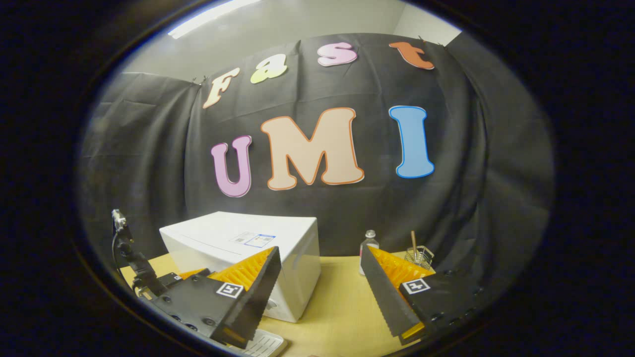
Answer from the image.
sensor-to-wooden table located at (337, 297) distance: 341 mm.
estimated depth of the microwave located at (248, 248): 271 mm.
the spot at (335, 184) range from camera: 556 mm.
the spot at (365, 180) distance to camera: 536 mm.
